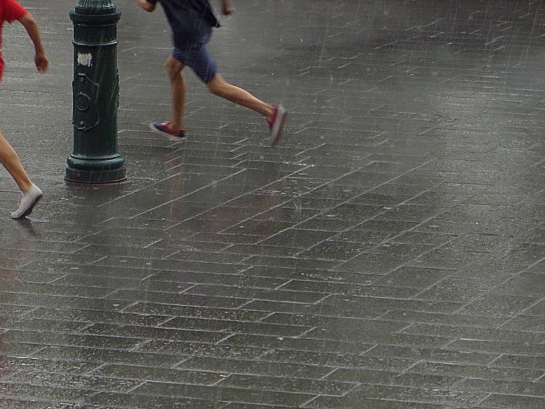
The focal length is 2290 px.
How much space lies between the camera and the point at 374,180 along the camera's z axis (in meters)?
14.7

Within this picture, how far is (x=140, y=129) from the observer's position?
16.8 metres

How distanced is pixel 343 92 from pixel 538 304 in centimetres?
771

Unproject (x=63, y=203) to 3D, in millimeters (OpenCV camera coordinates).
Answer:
(-1264, -4, 13806)

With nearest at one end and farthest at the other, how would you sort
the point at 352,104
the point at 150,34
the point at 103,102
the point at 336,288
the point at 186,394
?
the point at 186,394 < the point at 336,288 < the point at 103,102 < the point at 352,104 < the point at 150,34

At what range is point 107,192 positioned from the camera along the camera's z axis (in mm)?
14231

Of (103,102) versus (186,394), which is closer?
(186,394)

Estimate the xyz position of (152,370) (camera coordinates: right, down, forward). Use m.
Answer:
(-0.51, 0.71, 9.75)

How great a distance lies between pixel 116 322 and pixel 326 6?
14954mm

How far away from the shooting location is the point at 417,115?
57.7ft

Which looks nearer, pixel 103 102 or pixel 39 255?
pixel 39 255

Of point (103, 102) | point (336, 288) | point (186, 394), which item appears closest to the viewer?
point (186, 394)

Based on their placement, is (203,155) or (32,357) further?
(203,155)

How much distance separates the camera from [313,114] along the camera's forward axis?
17.7 meters

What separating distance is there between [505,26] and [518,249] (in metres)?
11.2

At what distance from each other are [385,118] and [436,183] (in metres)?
2.78

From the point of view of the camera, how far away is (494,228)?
43.4 feet

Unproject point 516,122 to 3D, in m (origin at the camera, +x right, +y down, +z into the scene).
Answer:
(1.85, -0.62, 17.35)

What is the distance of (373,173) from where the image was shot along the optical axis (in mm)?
15008

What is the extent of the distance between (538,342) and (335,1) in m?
15.7

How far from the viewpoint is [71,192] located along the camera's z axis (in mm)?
14212

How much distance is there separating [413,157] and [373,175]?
0.80 meters

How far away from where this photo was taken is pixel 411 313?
36.1 feet
